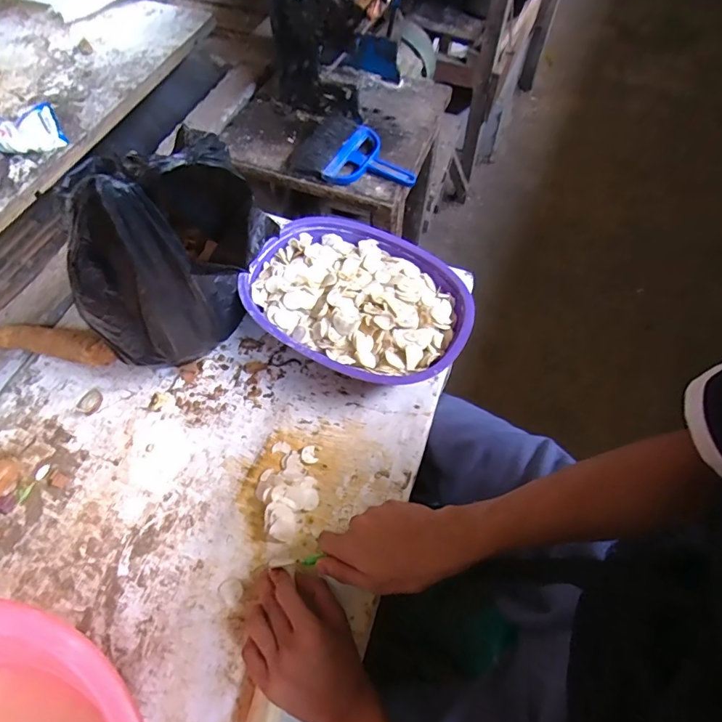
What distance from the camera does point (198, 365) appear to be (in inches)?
24.23

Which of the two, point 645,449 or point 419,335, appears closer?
point 645,449

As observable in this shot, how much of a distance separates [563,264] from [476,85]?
0.596 meters

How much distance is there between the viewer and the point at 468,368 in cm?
127.8

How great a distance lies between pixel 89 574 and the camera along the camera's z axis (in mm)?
499

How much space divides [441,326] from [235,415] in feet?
0.942

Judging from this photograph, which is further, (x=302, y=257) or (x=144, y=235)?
(x=302, y=257)

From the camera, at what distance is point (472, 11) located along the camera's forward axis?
1221mm

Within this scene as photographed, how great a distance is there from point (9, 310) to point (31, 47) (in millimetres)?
699

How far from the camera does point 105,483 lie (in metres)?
0.545

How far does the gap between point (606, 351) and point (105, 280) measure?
1311mm

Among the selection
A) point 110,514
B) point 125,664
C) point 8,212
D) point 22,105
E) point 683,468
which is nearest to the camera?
point 683,468

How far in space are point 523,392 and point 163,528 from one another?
102.1cm

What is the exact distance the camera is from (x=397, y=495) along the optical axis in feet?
1.755

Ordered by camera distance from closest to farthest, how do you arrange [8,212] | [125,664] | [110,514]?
[125,664]
[110,514]
[8,212]

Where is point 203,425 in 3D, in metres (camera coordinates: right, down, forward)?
(-0.201, 0.081, 0.579)

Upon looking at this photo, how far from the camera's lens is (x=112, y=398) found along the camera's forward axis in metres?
0.599

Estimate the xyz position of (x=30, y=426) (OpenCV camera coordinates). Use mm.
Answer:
(-426, 84, 583)

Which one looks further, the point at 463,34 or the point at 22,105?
the point at 463,34

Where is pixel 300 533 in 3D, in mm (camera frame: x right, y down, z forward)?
(-68, 192, 511)

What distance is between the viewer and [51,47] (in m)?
0.947

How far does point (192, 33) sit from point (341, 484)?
102.4 cm

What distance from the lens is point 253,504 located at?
525 mm
